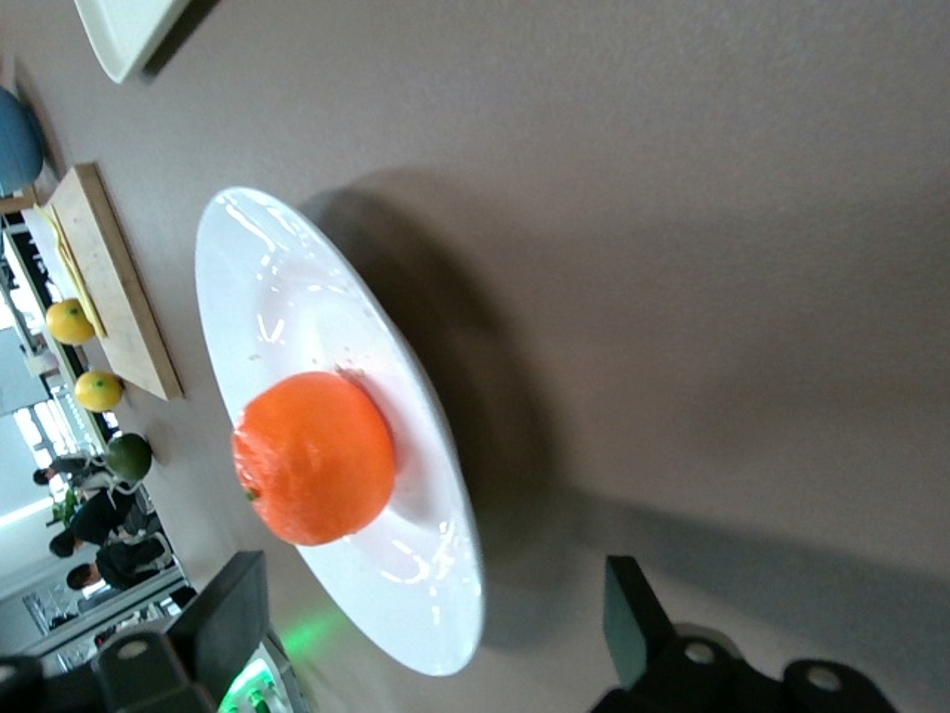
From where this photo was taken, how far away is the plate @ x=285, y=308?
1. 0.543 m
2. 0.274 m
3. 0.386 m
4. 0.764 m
2
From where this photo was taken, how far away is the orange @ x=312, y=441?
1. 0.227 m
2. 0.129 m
1
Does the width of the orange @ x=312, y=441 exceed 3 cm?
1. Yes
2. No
1
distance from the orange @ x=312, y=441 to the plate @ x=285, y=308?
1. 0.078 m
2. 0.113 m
1
